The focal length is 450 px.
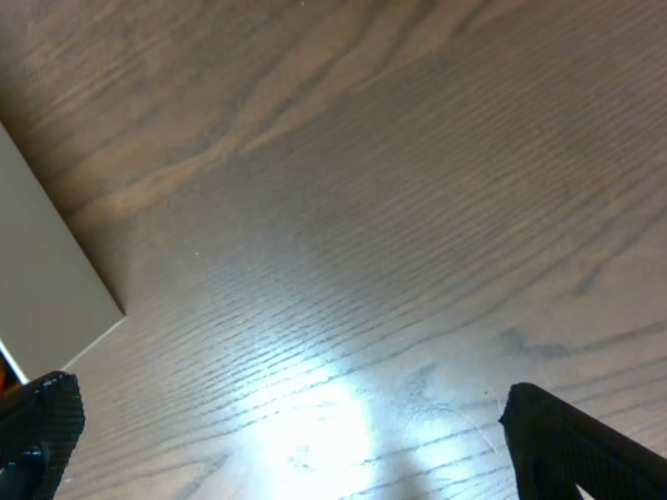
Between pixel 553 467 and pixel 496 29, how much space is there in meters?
0.26

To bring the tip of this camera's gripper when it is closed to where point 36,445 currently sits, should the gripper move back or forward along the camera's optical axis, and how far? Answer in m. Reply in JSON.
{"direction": "back", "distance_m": 0.018}

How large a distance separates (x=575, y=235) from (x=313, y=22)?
0.21 m

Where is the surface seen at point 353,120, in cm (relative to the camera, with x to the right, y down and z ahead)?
(1.2, -8.0, 27.9)

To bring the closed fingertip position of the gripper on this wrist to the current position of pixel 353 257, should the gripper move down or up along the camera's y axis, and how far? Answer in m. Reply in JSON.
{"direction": "up", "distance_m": 0.030}

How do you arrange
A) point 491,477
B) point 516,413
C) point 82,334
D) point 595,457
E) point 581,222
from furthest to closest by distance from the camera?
point 491,477 → point 581,222 → point 82,334 → point 516,413 → point 595,457

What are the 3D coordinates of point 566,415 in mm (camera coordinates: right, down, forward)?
(40, 29, 82)

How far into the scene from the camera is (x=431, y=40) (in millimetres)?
272

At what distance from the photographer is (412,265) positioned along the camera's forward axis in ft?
0.97

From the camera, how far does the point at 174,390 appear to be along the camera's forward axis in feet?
1.01

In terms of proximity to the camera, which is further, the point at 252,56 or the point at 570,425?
the point at 252,56

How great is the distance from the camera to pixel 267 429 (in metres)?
0.32

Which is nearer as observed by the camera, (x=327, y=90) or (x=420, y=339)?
(x=327, y=90)

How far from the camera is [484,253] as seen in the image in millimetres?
297

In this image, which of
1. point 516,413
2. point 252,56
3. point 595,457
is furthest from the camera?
point 252,56

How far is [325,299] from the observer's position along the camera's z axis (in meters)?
0.30

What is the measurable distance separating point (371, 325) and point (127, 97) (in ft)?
0.71

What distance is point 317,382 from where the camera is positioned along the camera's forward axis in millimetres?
310

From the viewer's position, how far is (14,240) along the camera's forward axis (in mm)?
229

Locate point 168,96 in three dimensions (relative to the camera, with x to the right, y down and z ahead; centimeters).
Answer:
(-10.3, -9.6, 27.3)

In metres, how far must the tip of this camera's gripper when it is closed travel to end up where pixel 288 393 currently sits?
0.23

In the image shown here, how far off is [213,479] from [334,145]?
0.25 m

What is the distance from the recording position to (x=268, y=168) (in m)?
0.28

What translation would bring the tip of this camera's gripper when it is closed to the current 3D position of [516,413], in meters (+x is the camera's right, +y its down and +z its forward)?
(0.047, -0.001, 0.002)

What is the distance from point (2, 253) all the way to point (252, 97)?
16.5cm

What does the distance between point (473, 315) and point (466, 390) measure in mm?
53

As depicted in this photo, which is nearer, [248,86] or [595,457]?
[595,457]
